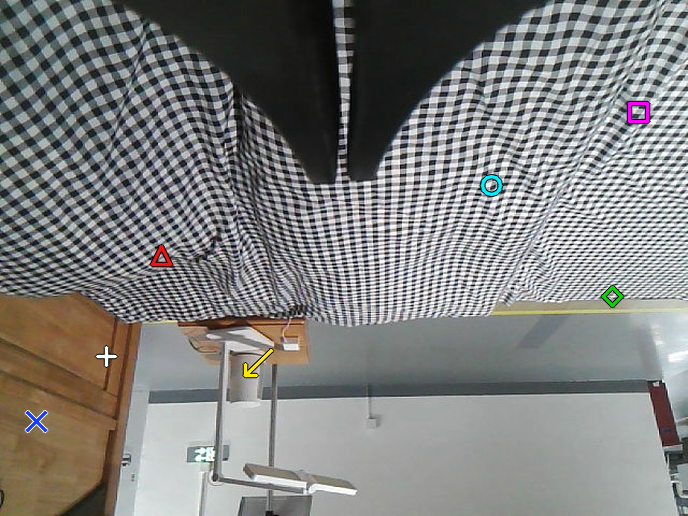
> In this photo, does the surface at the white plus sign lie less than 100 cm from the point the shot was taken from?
no
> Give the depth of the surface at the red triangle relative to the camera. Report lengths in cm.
92.7 cm
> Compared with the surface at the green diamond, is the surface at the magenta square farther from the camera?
no
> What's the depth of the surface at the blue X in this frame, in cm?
107.8 cm
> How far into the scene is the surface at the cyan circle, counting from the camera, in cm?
83.9 cm
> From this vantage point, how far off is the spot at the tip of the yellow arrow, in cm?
189.3 cm
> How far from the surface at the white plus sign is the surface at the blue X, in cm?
35.4 cm
